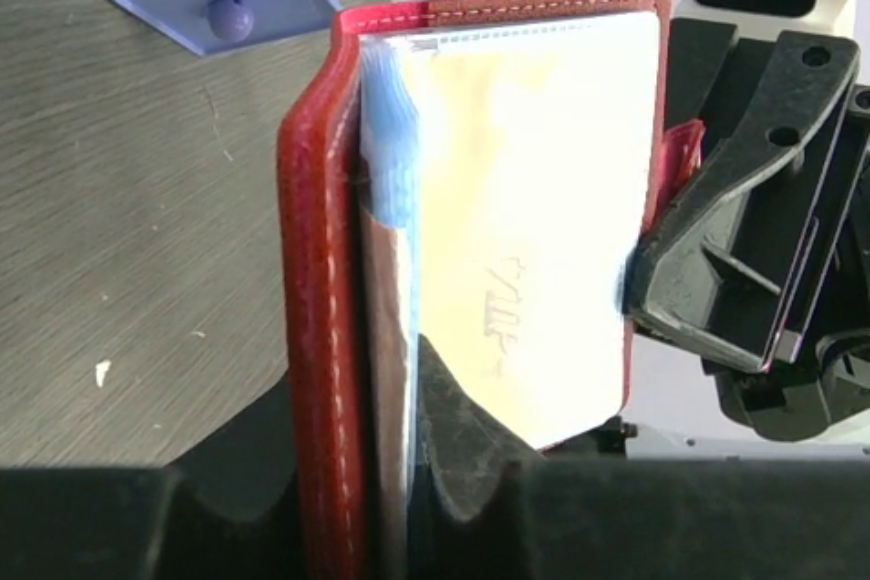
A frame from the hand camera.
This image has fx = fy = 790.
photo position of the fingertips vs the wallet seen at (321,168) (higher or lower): lower
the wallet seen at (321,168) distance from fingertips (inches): 3
